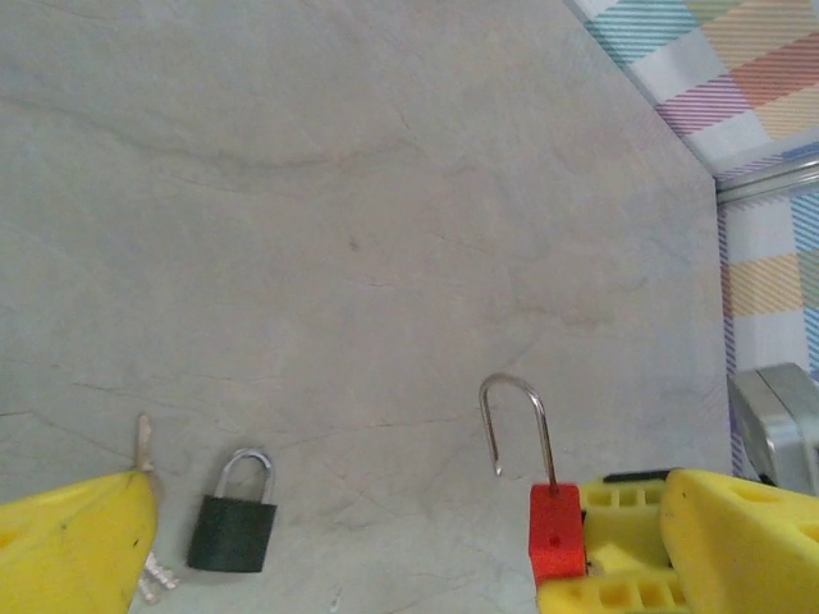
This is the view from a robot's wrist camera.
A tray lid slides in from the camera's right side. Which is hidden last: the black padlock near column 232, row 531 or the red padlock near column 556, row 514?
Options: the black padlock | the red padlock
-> the black padlock
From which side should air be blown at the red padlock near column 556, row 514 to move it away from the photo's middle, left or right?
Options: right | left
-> left
